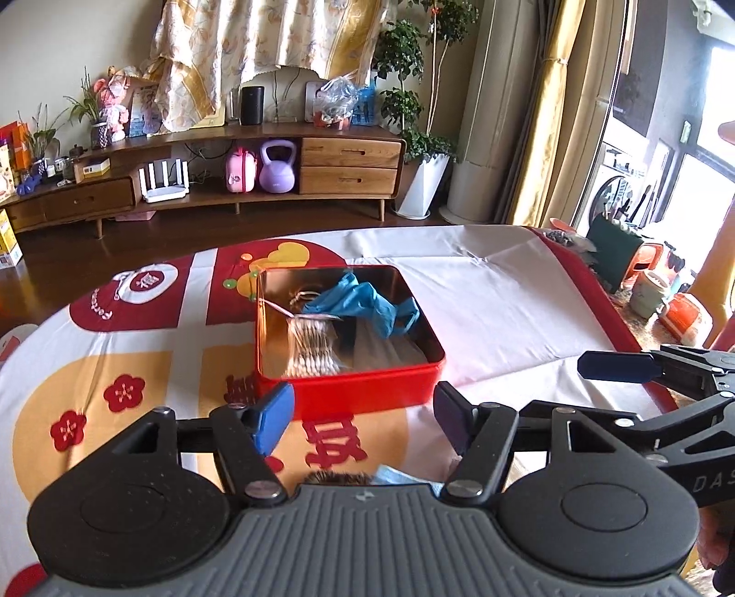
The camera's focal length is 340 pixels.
(1) What's the 3D distance the spot at pixel column 241, row 195 to the spot at pixel column 517, row 112? A rough figure will do.
Solution: 1.5 m
(2) Does the spot at pixel column 274, row 70 lie farther from the camera than the spot at pixel column 90, row 265? (Y/N)
Solution: Y
(3) Range to the spot at pixel column 322, row 323? A rough figure will do.
Solution: 0.4 m
(4) Ranking the spot at pixel column 453, row 297 and the spot at pixel column 123, row 223 by distance from the camera, which comes out farther?
Solution: the spot at pixel column 123, row 223
(5) I'd like the distance from the camera to the spot at pixel column 241, row 195. A rough figure will do.
Solution: 1.6 m
(6) Give me the depth of the spot at pixel column 517, row 112. A rough figure will do.
Solution: 1.5 m
